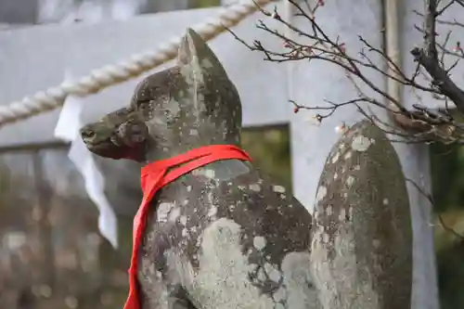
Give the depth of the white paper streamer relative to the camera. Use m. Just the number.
2.39
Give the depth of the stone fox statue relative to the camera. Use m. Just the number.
1.61
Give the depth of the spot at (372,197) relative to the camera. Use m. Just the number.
1.46
